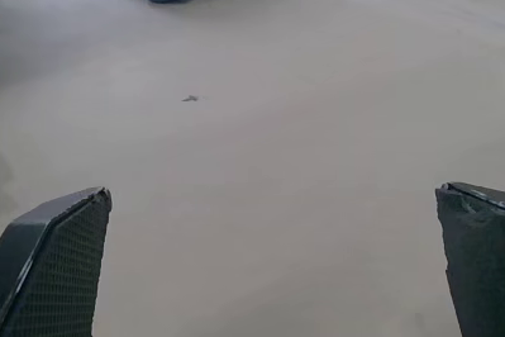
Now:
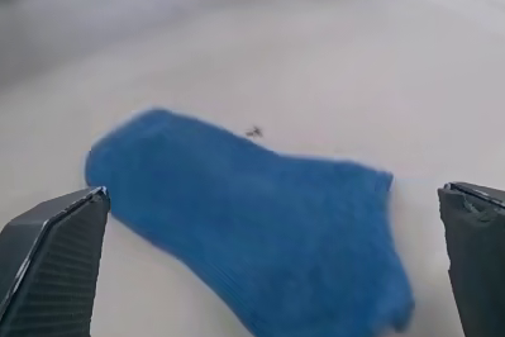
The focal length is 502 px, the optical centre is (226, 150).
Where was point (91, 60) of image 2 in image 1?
[46, 62]
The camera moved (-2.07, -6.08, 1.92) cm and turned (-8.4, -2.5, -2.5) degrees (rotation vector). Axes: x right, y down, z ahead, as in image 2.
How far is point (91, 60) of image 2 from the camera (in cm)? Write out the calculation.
Match in image 1: (46, 62)
Lens distortion: small
Without the rotation = (46, 62) rotated by (8.4, 2.5, 2.5) degrees = (70, -22)
Parallax in y = -22 - 60 = -82 px
Pixels from centre = -22 - 150 = -172 px
Depth = (focal length * move down - pixels from centre * move ahead) / parallax = (502 * (-6.08) - (-172) * 1.92) / (-82) = (-3052.16 - (-330.24)) / (-82) = -2721.92 / (-82) = 33.2 cm
